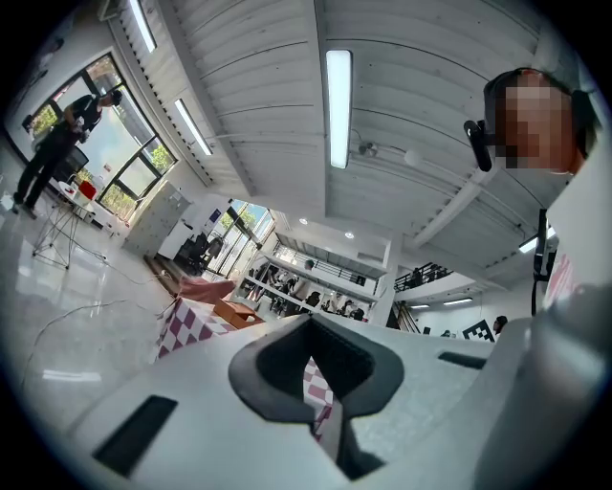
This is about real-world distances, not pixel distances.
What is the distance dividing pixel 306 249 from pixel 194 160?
13.235 feet

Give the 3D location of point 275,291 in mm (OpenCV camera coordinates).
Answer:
(-442, 681, 1955)

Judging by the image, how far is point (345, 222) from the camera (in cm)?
284.1

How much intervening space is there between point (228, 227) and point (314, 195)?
4.520m

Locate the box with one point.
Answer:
(240, 311)

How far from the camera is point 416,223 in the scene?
220.1 centimetres

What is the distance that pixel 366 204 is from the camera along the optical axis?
240.2cm

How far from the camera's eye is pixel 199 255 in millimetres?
3960

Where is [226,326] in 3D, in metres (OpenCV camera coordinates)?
(-0.394, 0.408, 0.592)

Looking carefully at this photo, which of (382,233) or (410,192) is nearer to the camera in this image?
(410,192)

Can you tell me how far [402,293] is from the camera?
5.707 meters

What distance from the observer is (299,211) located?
10.311 ft

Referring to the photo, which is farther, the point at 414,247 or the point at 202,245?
the point at 202,245

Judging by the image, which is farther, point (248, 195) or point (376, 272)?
point (248, 195)

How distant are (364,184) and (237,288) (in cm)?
247.6

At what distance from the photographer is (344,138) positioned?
48.82 inches

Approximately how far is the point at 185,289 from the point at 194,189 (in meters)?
3.449

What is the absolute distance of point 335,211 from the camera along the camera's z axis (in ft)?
9.669
